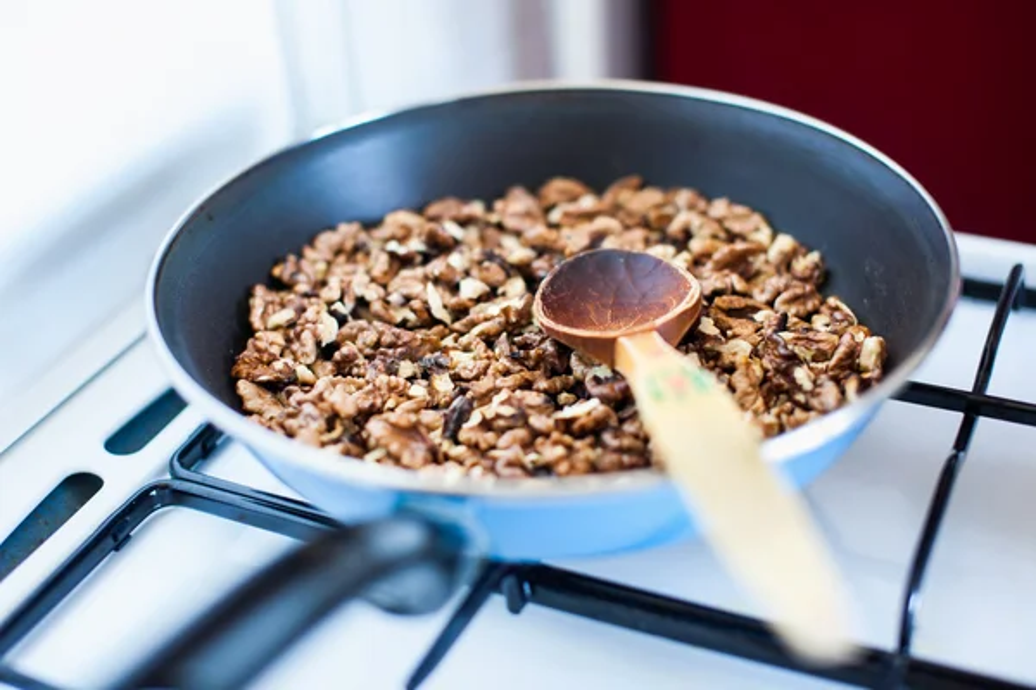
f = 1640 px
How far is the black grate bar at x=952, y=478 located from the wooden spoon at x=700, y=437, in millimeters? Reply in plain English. I'd say 116 mm.
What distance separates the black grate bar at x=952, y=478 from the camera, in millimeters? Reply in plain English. Its depth is about 555 mm.
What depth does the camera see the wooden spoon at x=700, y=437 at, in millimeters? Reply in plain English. Around 487 mm.
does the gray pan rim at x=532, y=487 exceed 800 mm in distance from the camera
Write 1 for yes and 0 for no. 0
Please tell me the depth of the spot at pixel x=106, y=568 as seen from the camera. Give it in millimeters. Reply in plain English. Estimated at 573 mm.
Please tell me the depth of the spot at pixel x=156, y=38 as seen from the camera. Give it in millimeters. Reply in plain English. About 670 mm from the camera.
